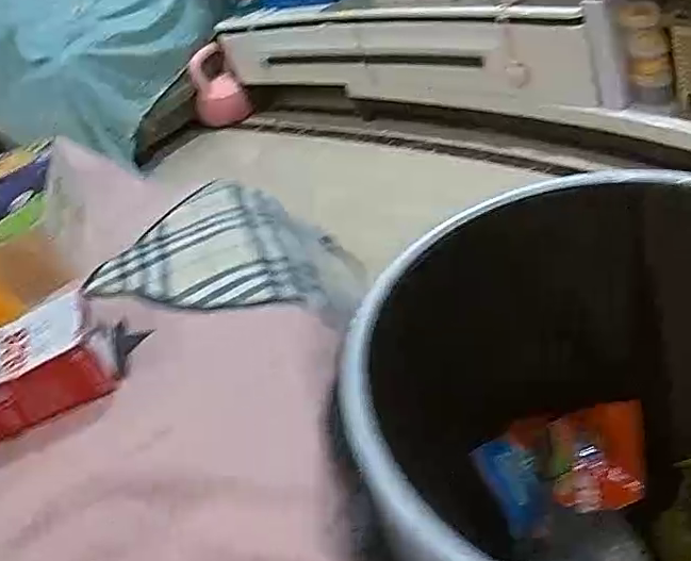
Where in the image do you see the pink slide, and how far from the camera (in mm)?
I can't spot any pink slide.
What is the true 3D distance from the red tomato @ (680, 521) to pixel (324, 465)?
The camera can't see the red tomato from here.
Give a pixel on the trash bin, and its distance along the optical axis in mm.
(388, 517), 156 mm
